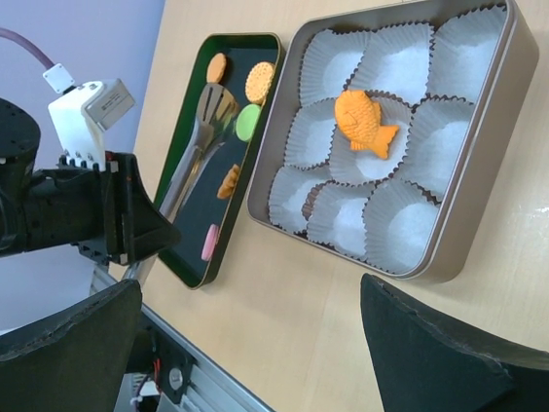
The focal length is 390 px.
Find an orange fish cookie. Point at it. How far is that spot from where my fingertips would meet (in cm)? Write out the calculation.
Where the fingertips would meet: pixel (249, 286), depth ~ 14.9 cm
Orange fish cookie: pixel (356, 112), depth ~ 30.5 cm
Ahead = object depth - fingertip depth = 30.5 - 14.9 = 15.6 cm
Right of the fingertips ~ 8.0 cm
Down from the fingertips ~ -11.8 cm
Total distance = sqrt(ahead**2 + right**2 + down**2) = sqrt(15.6**2 + 8.0**2 + (-11.8)**2) = 21.1 cm
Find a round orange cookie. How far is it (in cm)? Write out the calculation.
Position in the image: (262, 73)
Edges: (252, 102), (264, 61)
Apparent size = sqrt((264 - 252)**2 + (102 - 61)**2) = 43 px
Physical size ~ 4.9 cm
Distance from the camera = focal length * physical size / apparent size = 390 * 4.9 / 43 = 44.4 cm
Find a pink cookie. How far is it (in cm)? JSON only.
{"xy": [212, 234], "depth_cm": 45.8}
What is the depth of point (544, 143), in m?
0.242
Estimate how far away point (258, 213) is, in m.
0.369
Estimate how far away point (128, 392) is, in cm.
60.0
